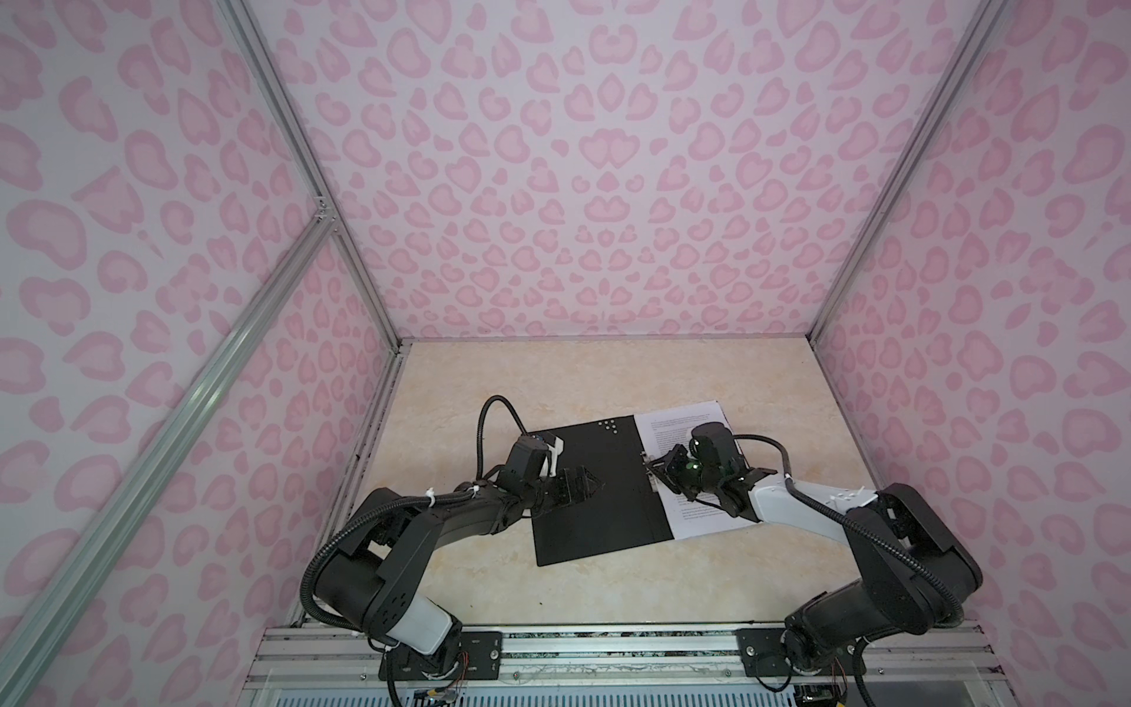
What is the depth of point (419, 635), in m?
0.591
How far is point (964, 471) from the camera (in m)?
0.810
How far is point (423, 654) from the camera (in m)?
0.619
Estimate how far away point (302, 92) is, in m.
0.800
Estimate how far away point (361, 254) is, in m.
1.055
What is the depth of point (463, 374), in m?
1.166
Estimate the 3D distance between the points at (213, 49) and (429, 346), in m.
0.707
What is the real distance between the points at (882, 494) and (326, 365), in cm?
103.2
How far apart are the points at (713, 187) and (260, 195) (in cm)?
87.5
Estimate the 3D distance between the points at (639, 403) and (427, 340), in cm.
62.8
